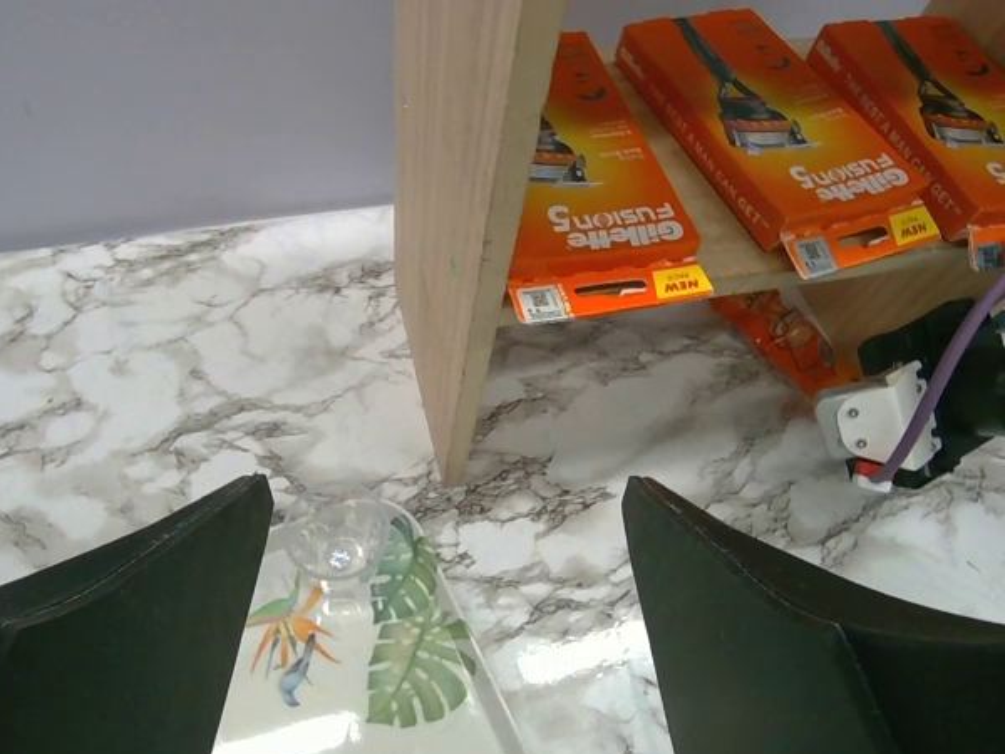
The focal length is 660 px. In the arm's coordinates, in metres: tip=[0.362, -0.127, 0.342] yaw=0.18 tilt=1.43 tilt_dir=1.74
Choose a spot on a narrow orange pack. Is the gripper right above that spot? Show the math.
Narrow orange pack: pixel (809, 176)
Going straight down, the gripper lands at: (409, 700)
Gap right in the picture ≈ 0.198 m
Gap up in the picture ≈ 0.230 m
Picture right, in the arm's axes = (cos(yaw), sin(yaw)) = (cos(0.18), sin(0.18)) = (0.984, 0.179)
Picture up, in the arm's axes = (-sin(yaw), cos(yaw)) = (-0.179, 0.984)
Move = gap right × picture right + gap up × picture up = 0.198 × (0.984, 0.179) + 0.230 × (-0.179, 0.984) = (0.154, 0.262) m
Target = tip + move = (0.362, -0.127) + (0.154, 0.262) = (0.516, 0.135) m
Distance to move = √(0.154² + 0.262²) = 0.304 m
Lined up (within 0.02 m)? 0.304 ≥ 0.02, so no
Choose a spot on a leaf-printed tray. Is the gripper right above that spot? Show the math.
Leaf-printed tray: pixel (362, 699)
Going straight down, the gripper lands at: (409, 700)
Gap right in the picture ≈ -0.029 m
Gap up in the picture ≈ 0.000 m
Picture right, in the arm's axes = (cos(yaw), sin(yaw)) = (cos(0.18), sin(0.18)) = (0.984, 0.179)
Picture up, in the arm's axes = (-sin(yaw), cos(yaw)) = (-0.179, 0.984)
Move = gap right × picture right + gap up × picture up = -0.029 × (0.984, 0.179) + 0.000 × (-0.179, 0.984) = (-0.029, -0.005) m
Target = tip + move = (0.362, -0.127) + (-0.029, -0.005) = (0.333, -0.132) m
Distance to move = √((-0.029)² + (-0.005)²) = 0.029 m
Lined up (within 0.02 m)? 0.029 ≥ 0.02, so no
